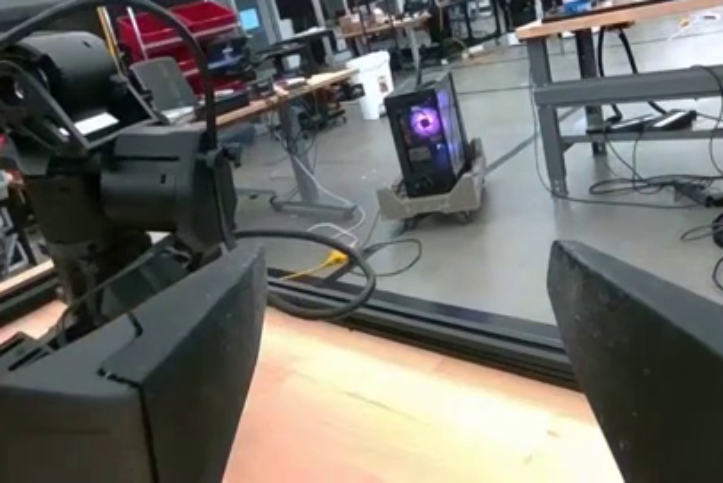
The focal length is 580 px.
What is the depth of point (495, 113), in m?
4.179
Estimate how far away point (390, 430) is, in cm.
35.4
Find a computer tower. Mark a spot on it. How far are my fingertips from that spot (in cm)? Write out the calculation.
Where the fingertips would meet: pixel (407, 265), depth ≈ 10.9 cm
Computer tower: pixel (424, 114), depth ≈ 250.8 cm
Forward = object depth - fingertip depth = 250.8 - 10.9 = 239.9 cm
Right of the fingertips ≈ 30.8 cm
Down from the fingertips ≈ -23.9 cm
Total distance = sqrt(forward^2 + right^2 + down^2) = sqrt(239.9^2 + 30.8^2 + (-23.9)^2) = 243.0 cm
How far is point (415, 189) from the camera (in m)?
2.637
